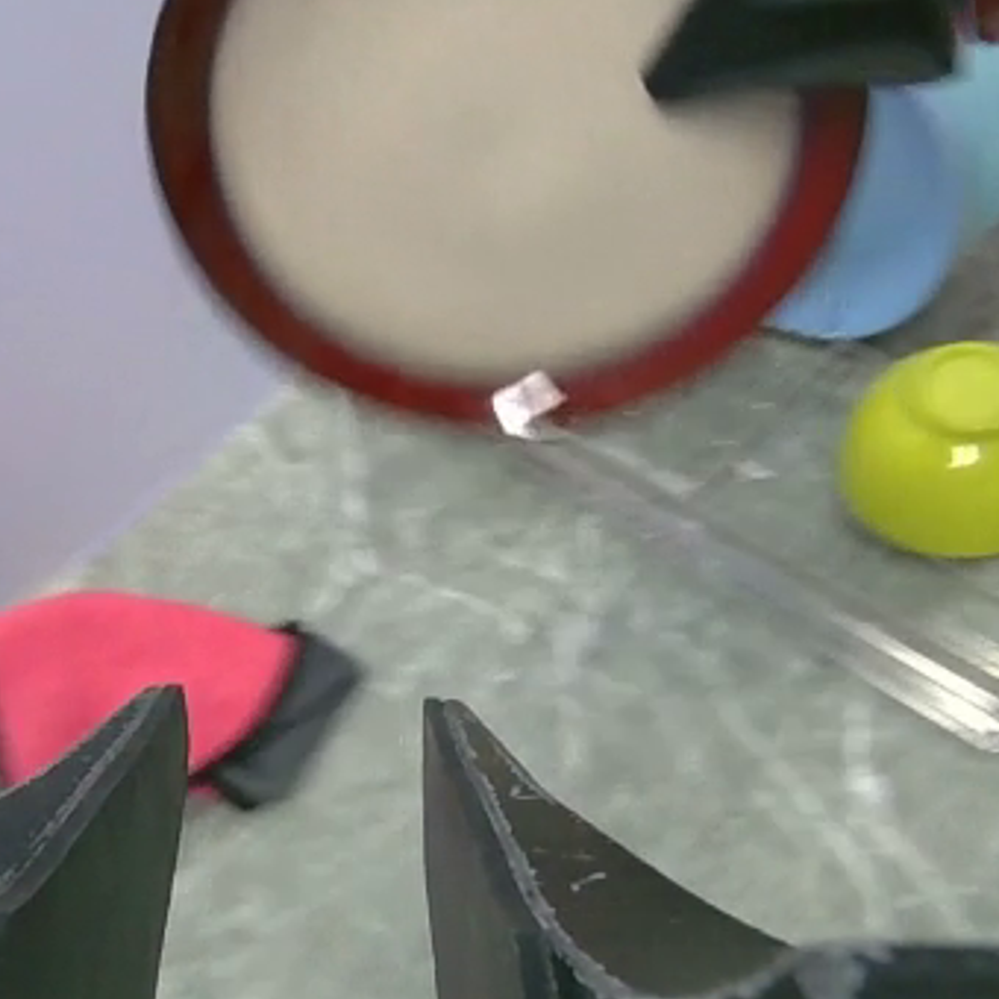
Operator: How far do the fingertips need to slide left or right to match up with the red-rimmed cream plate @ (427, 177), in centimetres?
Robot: 2.6 right
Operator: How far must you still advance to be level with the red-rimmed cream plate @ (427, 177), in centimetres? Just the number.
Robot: 22.1
